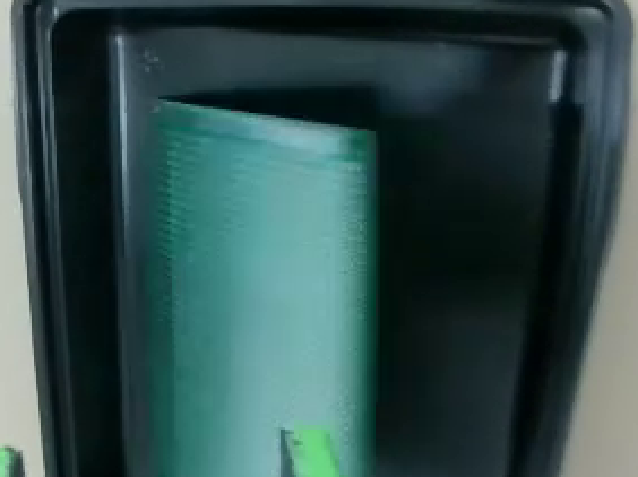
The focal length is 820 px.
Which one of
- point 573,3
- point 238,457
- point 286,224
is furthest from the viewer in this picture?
point 238,457

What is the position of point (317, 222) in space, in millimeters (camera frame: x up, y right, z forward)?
(4, 0, 207)

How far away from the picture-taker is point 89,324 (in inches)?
8.43

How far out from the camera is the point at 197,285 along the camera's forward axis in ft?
0.725

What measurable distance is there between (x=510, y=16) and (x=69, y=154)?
11.1 cm

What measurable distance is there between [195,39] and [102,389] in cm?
10.1

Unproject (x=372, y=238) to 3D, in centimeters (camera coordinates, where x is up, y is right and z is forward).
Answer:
(0.0, 1.3, 20.5)

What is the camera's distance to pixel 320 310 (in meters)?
0.214

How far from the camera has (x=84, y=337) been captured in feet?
0.700

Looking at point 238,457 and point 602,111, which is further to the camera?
point 238,457

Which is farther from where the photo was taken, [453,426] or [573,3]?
[453,426]

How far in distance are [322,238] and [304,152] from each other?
0.023 meters

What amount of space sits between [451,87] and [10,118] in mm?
125

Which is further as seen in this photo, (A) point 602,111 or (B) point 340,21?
(B) point 340,21

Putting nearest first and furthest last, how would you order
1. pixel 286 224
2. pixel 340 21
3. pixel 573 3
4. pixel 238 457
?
pixel 573 3
pixel 340 21
pixel 286 224
pixel 238 457

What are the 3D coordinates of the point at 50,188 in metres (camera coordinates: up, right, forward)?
(0.013, -0.066, 0.196)

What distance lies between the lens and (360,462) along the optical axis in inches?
8.66

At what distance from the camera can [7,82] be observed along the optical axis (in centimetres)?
22.1

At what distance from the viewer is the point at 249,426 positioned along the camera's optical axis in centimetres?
22.9

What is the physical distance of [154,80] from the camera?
208mm

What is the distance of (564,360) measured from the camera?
0.578 feet

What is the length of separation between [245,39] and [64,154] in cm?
5.4

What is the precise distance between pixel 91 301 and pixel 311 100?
0.261ft
